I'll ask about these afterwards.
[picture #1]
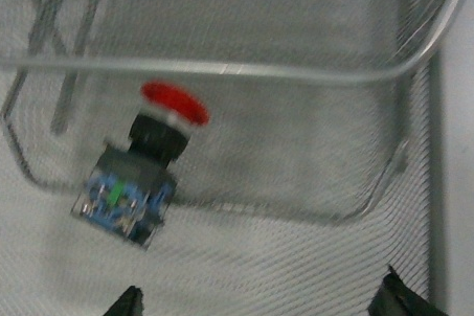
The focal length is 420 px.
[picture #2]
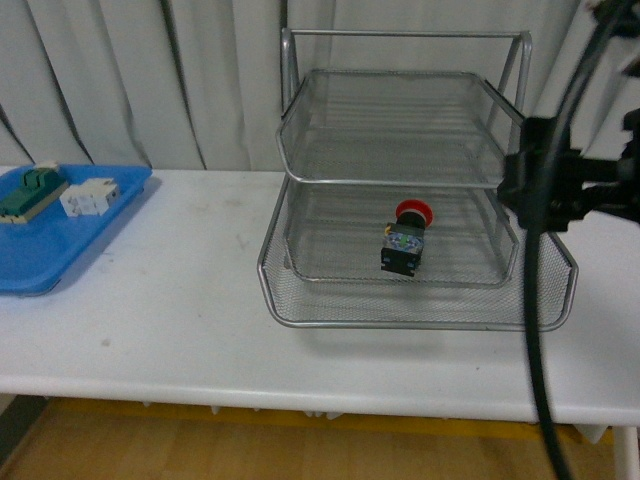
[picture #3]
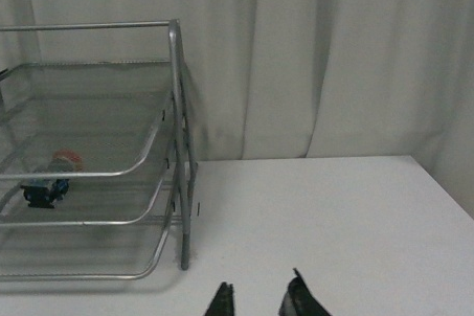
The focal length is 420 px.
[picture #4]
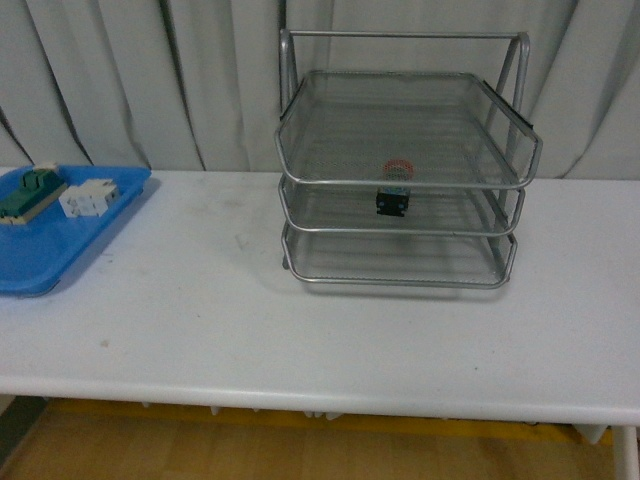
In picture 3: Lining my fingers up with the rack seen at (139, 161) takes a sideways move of 3 inches left.
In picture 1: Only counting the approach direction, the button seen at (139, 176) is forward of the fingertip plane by 4 inches.
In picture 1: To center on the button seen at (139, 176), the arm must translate left.
